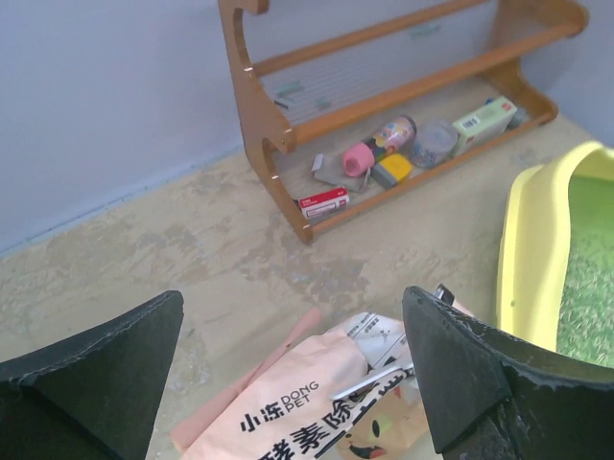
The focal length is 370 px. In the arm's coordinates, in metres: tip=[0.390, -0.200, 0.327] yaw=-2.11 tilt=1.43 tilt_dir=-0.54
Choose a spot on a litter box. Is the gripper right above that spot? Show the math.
Litter box: pixel (554, 283)
Where the gripper would land: (297, 389)
Gap right in the image ~ 0.239 m
Gap up in the image ~ 0.092 m
Image right, in the arm's axes = (cos(yaw), sin(yaw)) = (cos(-2.11), sin(-2.11)) = (-0.513, -0.858)
Image up, in the arm's axes = (-sin(yaw), cos(yaw)) = (0.858, -0.513)
Move = gap right * image right + gap up * image up = 0.239 * (-0.513, -0.858) + 0.092 * (0.858, -0.513) = (-0.044, -0.252) m
Target = tip + move = (0.390, -0.200) + (-0.044, -0.252) = (0.346, -0.452) m
Length of the move = sqrt((-0.044)**2 + (-0.252)**2) = 0.256 m
Lined up (within 0.02 m)? 0.256 >= 0.02, so no
